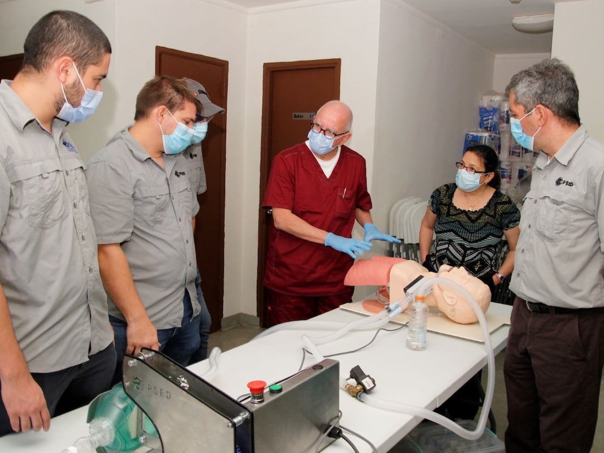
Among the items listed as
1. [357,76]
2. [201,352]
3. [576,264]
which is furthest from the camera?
[357,76]

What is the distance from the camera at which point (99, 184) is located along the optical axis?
1.77 meters

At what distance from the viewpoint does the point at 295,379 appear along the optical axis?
1167mm

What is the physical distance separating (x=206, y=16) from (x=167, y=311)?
2.50 metres

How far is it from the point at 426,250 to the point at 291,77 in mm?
1787

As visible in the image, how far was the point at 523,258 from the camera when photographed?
6.17 feet

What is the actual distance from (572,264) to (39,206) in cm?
159

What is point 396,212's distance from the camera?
3860mm

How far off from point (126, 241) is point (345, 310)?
0.93m

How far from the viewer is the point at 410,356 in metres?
1.74

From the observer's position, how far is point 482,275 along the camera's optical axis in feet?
8.37

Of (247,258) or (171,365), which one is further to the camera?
(247,258)

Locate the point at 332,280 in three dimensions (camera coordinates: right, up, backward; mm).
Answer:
(152, -269, -2689)

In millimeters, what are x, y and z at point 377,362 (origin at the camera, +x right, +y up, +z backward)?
(236, -426, -1674)

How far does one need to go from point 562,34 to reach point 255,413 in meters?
3.50

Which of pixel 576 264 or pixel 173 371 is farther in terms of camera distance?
pixel 576 264

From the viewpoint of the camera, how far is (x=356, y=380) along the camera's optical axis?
1449 millimetres

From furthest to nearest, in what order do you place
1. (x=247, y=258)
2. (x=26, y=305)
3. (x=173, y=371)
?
(x=247, y=258) → (x=26, y=305) → (x=173, y=371)

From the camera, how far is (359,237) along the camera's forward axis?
3.78 metres

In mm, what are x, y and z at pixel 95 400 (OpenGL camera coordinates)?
(-476, -400, -1246)

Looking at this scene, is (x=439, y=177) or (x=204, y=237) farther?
(x=439, y=177)

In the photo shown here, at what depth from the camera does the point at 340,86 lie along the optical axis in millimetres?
3720

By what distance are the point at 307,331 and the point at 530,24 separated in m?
3.26
